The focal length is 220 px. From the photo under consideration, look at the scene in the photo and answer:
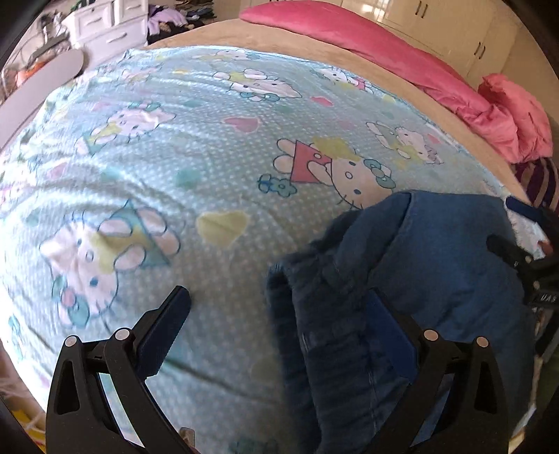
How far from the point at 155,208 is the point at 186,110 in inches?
5.23

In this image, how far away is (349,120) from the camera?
24.0cm

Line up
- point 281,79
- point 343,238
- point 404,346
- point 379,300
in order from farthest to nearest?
1. point 281,79
2. point 343,238
3. point 379,300
4. point 404,346

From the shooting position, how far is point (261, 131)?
19.5 centimetres

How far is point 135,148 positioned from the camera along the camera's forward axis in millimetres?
162

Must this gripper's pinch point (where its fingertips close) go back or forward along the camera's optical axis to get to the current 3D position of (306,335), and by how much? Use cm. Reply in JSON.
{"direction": "back", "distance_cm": 2.2}

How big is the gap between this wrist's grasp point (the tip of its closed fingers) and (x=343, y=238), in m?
0.052

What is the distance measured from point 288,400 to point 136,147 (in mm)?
237

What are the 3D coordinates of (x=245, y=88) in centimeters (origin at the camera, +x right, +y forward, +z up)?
(-4.3, 23.8, 18.8)

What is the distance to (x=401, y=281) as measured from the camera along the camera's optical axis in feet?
0.408

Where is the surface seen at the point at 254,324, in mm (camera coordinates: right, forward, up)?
(-14, 115, -55)

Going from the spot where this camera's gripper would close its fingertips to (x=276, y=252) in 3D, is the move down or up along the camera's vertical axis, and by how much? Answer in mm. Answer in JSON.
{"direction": "up", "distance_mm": 20}

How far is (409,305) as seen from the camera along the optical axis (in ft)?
0.383

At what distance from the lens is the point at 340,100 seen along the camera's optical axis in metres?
0.267

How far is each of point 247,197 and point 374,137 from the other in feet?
0.608

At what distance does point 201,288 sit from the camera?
0.120 m

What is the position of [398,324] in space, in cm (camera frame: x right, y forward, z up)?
(5.0, 7.3, -4.0)

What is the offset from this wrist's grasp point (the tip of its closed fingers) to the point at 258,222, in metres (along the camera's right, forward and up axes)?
(-0.013, 0.017, 0.040)

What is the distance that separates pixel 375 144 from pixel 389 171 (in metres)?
0.044

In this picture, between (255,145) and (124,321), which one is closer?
(124,321)

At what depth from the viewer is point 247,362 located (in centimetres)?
10.2

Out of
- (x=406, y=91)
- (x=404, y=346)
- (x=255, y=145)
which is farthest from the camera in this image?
(x=406, y=91)

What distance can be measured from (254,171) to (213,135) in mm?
61

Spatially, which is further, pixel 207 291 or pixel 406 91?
pixel 406 91

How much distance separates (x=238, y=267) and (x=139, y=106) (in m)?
0.241

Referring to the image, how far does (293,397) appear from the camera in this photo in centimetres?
9.5

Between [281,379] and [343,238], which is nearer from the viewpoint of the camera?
[281,379]
